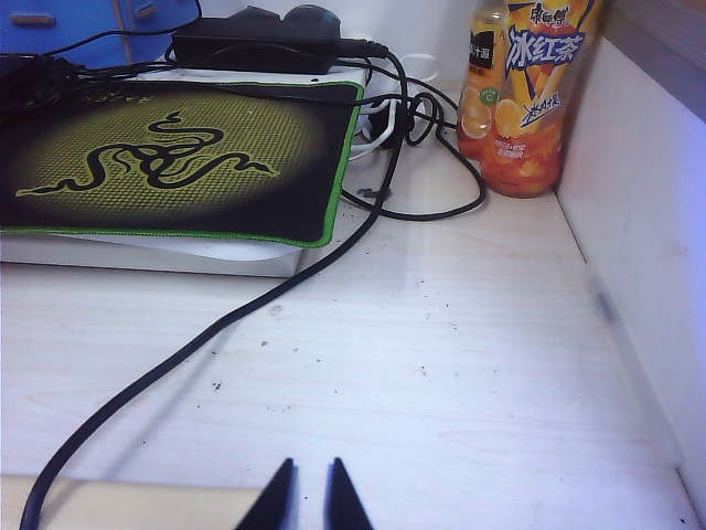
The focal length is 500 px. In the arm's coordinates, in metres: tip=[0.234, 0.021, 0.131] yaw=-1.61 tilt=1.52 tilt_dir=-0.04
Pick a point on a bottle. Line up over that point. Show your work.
Bottle: pixel (487, 57)
Spot straight below the gripper: below the image
Offset right in the image ≈ 0.108 m
Offset up in the image ≈ 0.393 m
Image right, in the arm's axes = (cos(yaw), sin(yaw)) = (cos(-1.61), sin(-1.61)) = (-0.039, -0.999)
Image up, in the arm's axes = (-sin(yaw), cos(yaw)) = (0.999, -0.039)
Move = offset right × image right + offset up × image up = 0.108 × (-0.039, -0.999) + 0.393 × (0.999, -0.039) = (0.388, -0.123) m
New position = tip + move = (0.234, 0.021) + (0.388, -0.123) = (0.622, -0.102) m
Length of the move = √(0.388² + (-0.123)²) = 0.407 m
Lined up before the move (within 0.02 m)? 0.407 ≥ 0.02, so no
